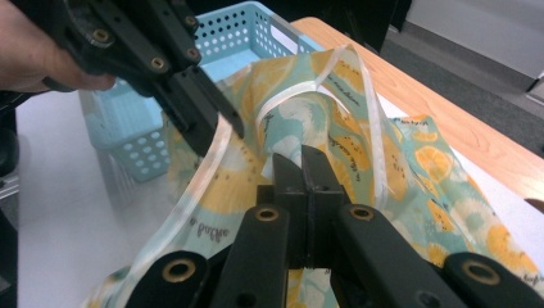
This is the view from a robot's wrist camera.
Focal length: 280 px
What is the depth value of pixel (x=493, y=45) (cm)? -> about 134.8 centimeters
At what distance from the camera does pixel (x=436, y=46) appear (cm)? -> about 157.4 centimeters
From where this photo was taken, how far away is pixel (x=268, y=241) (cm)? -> about 6.1 centimeters
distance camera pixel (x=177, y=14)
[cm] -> about 14.5 centimeters
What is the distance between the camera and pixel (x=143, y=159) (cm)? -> about 31.6 centimeters
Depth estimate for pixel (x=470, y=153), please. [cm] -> about 37.3 centimeters
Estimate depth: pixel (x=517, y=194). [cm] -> about 33.2 centimeters
